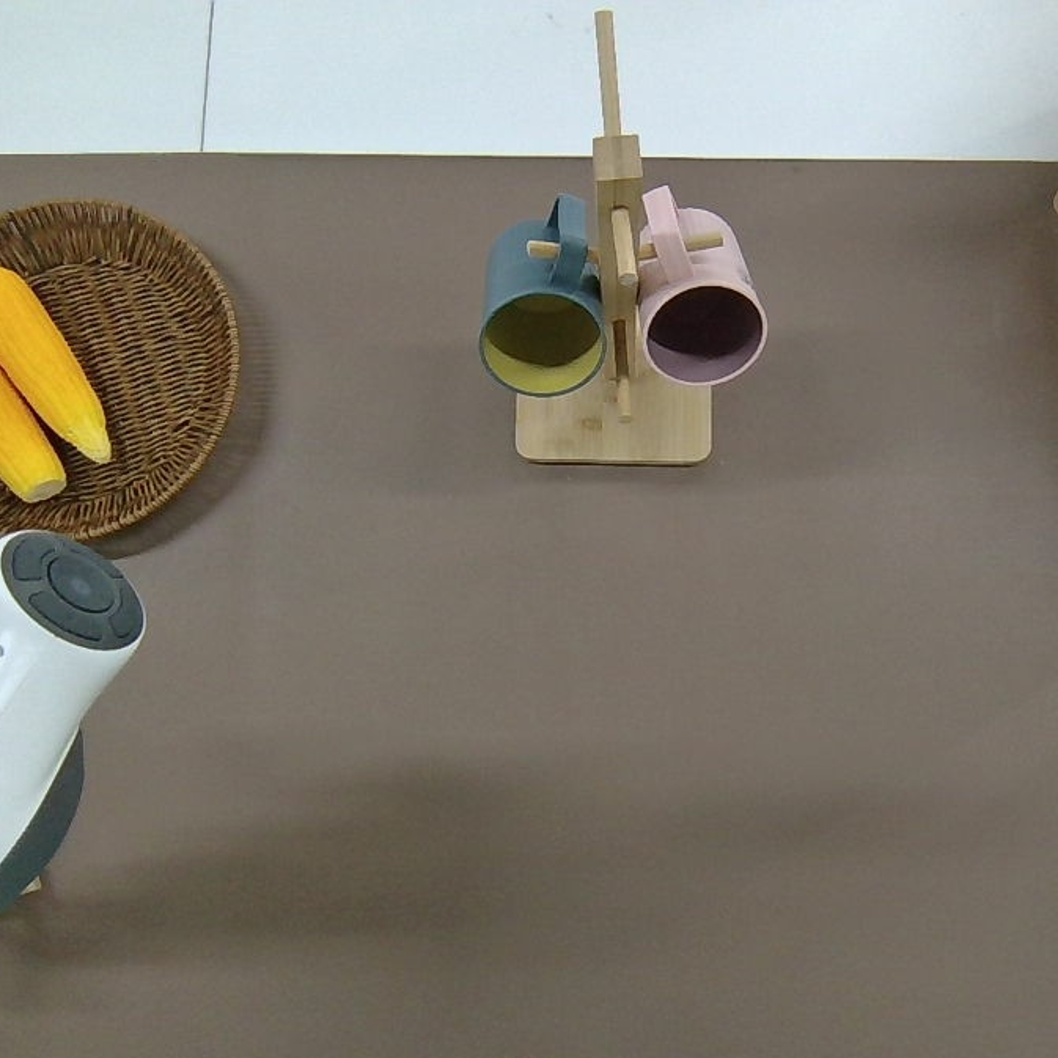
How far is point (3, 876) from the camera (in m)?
0.449
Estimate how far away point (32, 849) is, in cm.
46.0
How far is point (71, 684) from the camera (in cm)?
47.7
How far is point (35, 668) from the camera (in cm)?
46.4
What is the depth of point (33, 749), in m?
0.462
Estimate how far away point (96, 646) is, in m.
0.483
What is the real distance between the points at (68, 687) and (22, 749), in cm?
3.1
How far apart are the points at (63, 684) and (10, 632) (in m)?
0.031
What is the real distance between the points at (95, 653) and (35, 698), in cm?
3.0
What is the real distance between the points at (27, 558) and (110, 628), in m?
0.045
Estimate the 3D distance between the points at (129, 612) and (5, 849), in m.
0.115
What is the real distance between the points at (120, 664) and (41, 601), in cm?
4.6
